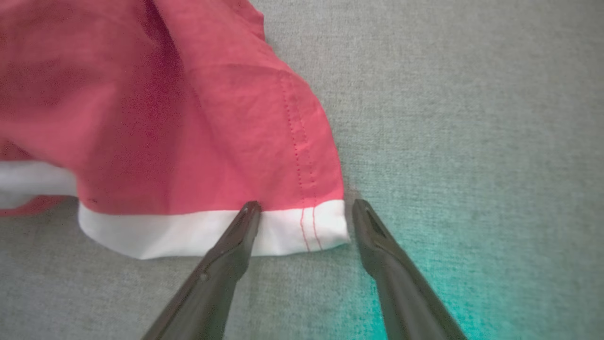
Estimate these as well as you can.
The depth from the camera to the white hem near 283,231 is 0.094 m.
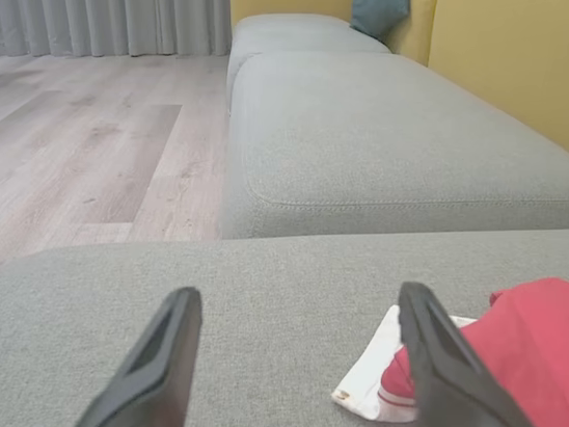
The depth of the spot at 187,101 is 2.530 m.
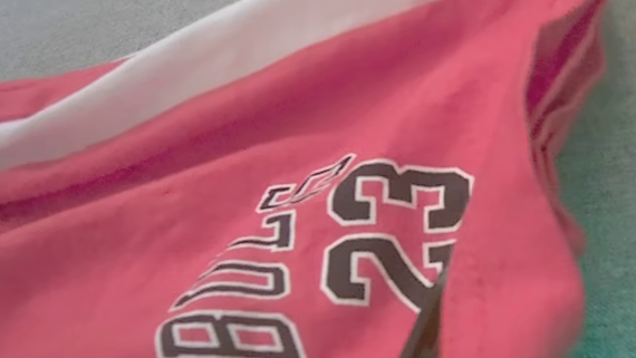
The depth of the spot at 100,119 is 0.170 m.
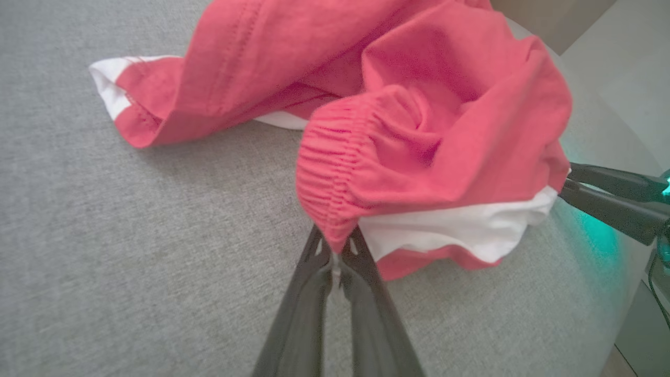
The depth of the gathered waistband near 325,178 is 0.077 m.
